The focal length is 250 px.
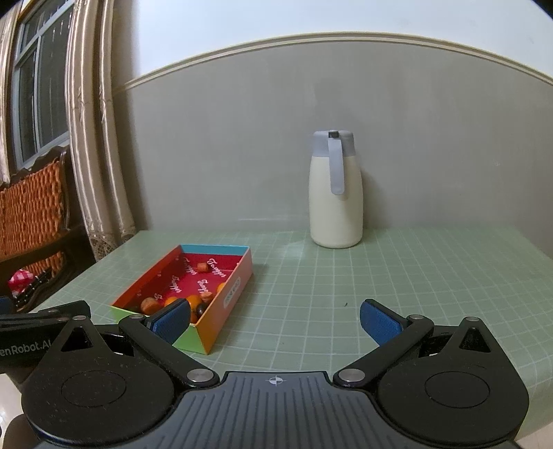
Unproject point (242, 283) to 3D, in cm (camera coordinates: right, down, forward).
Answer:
(-5.9, 8.4, 45.8)

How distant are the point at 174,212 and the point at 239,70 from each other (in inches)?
19.82

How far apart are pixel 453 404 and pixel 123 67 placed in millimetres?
1116

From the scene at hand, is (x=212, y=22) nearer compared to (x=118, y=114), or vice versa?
(x=212, y=22)

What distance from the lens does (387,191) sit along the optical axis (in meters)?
0.656

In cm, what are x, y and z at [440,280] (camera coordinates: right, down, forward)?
(31.3, 8.3, 41.5)

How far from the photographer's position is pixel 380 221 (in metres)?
0.691

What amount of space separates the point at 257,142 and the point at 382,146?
0.342m

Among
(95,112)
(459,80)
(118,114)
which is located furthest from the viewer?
(118,114)

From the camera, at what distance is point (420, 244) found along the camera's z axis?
55.8 cm

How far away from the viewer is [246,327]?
1.227ft

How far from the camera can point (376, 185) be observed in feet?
2.160

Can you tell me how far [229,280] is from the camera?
40.3 cm

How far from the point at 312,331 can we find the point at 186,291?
10.02 inches

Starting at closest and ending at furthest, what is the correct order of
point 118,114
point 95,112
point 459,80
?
point 459,80
point 95,112
point 118,114

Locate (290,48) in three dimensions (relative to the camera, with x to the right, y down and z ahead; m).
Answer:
(0.041, -0.512, 0.569)

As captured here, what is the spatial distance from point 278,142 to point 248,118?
0.110 metres

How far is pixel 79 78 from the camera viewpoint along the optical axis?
57.1cm

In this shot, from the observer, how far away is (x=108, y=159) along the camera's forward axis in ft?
2.334

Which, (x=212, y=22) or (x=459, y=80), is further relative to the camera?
(x=212, y=22)

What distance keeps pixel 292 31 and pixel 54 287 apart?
116.4cm

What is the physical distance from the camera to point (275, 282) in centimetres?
48.8
